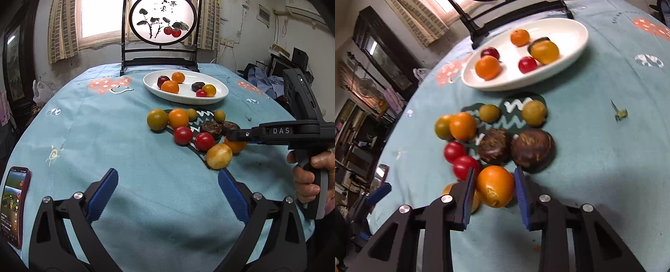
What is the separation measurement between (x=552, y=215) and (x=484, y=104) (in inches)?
7.64

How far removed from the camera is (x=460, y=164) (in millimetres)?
152

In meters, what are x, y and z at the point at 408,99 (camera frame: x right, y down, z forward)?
(-1.273, -0.502, 1.634)

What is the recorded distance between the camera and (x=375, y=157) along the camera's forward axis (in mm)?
2248

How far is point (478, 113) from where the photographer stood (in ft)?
0.74

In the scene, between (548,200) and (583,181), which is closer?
(548,200)

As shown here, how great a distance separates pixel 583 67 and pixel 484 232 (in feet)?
0.78

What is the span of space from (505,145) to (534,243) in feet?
0.32

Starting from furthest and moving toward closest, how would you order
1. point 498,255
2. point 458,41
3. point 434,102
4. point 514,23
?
point 458,41 → point 514,23 → point 434,102 → point 498,255

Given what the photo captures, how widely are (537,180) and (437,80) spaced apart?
43.5 centimetres

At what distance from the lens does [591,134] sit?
0.12 m

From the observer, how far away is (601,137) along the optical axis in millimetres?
113

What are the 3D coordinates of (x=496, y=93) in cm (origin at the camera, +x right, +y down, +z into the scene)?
(-0.9, -6.7, 22.3)

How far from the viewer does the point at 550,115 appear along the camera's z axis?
0.16m

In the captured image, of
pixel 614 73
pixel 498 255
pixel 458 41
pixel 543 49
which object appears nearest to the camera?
pixel 498 255

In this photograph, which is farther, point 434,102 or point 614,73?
point 434,102

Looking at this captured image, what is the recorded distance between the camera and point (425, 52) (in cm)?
122.3

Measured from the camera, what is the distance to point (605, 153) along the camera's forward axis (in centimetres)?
10.4

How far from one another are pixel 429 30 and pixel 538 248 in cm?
141.0

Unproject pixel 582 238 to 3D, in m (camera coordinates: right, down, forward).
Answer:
(0.041, 0.052, 0.052)

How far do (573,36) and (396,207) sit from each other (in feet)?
1.55

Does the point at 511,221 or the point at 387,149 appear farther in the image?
the point at 387,149

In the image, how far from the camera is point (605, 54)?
153mm
